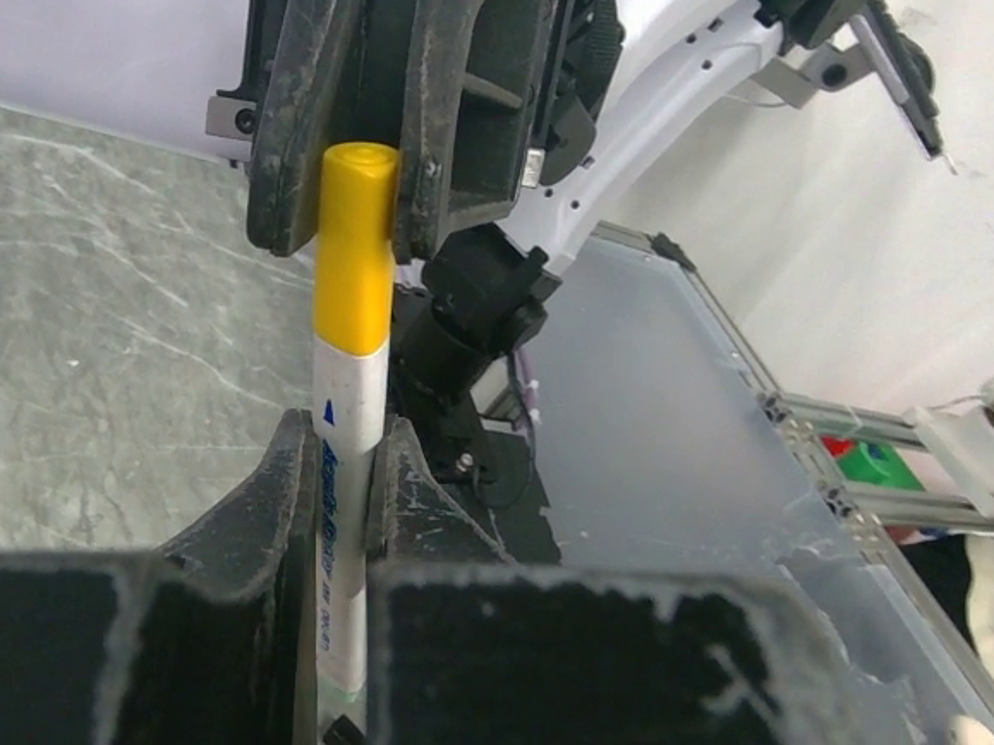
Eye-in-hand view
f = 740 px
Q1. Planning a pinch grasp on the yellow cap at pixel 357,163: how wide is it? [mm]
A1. Something like 11 mm.

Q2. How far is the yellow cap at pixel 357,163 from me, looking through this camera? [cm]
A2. It's about 10.5 cm away.

